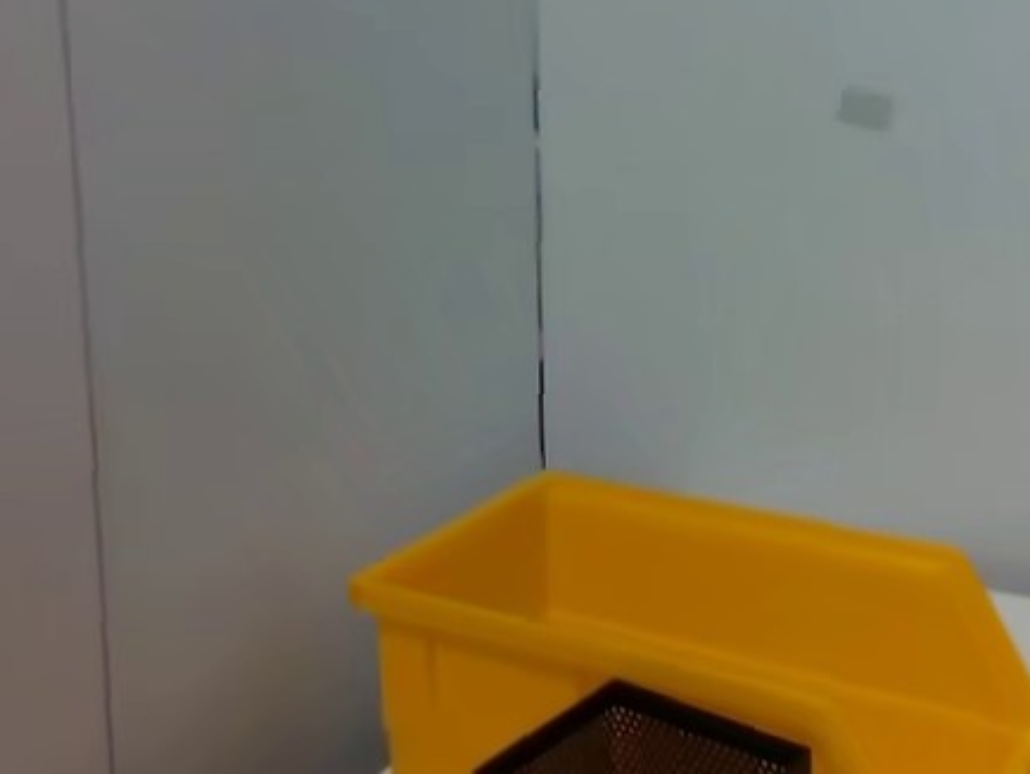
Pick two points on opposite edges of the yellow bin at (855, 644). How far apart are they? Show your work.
Real size ≈ 22.8 cm
Edges: (378, 623), (1000, 623)
Size in pixels = 1000 - 378 = 622 px
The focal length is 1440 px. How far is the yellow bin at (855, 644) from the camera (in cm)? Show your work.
Distance = focal length * real size / size in pixels = 1440 * 22.8 / 622 = 52.8 cm
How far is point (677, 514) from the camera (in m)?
0.603
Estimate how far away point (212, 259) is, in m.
0.609
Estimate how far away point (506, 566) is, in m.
0.608
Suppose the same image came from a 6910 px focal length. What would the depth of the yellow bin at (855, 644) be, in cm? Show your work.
Distance = focal length * real size / size in pixels = 6910 * 22.8 / 622 = 253.3 cm
